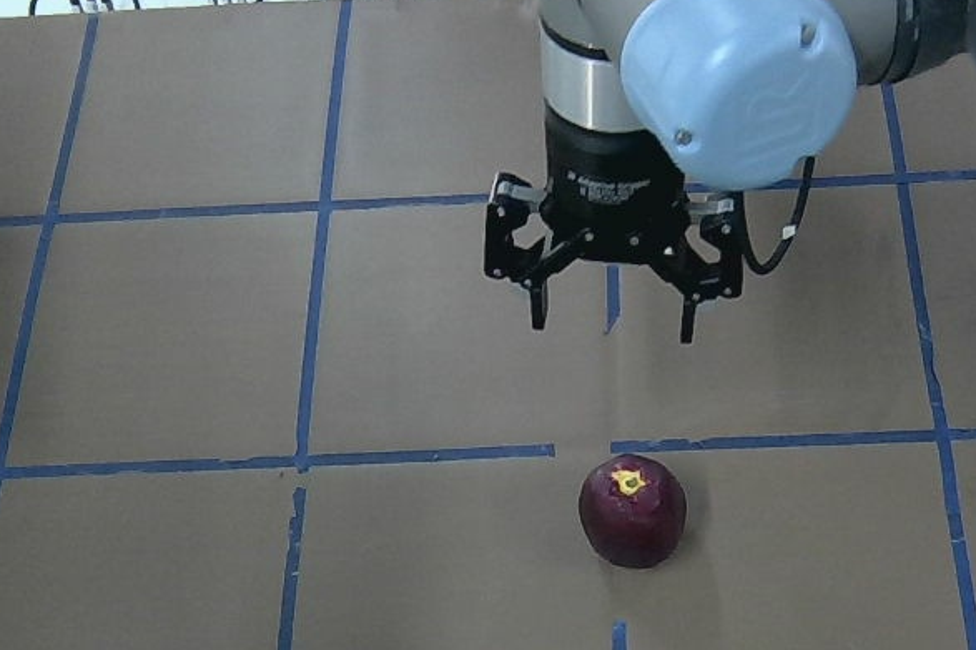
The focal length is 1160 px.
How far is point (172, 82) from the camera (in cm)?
105.8
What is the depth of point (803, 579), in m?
0.834
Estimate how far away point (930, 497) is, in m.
0.857
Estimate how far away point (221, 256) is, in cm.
98.5
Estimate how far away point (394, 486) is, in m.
0.879
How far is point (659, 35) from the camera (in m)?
0.417
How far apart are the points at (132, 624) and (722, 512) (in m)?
0.439
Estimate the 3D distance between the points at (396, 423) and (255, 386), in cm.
12.0
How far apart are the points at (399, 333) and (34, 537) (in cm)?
31.8
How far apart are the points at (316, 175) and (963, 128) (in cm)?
55.5
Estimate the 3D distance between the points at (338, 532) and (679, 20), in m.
0.549
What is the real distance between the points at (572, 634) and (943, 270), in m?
0.421
